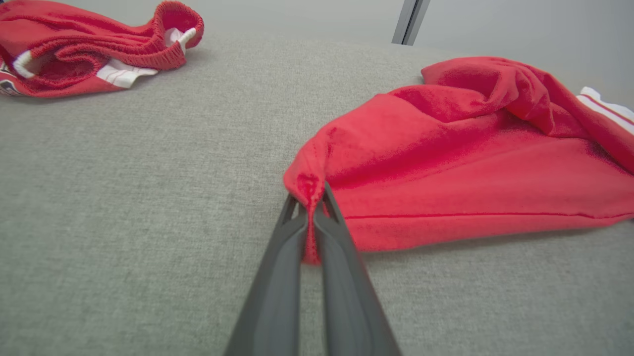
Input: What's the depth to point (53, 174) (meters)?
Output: Approx. 0.143 meters.
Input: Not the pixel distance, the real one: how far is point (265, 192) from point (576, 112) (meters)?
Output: Approx. 0.274 meters.
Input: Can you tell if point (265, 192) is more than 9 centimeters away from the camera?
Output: Yes.
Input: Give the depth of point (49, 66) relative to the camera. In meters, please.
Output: Approx. 0.188 meters.
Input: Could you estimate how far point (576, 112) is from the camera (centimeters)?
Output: Approx. 20.1 centimeters.
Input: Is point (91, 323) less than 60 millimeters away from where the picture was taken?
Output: No.
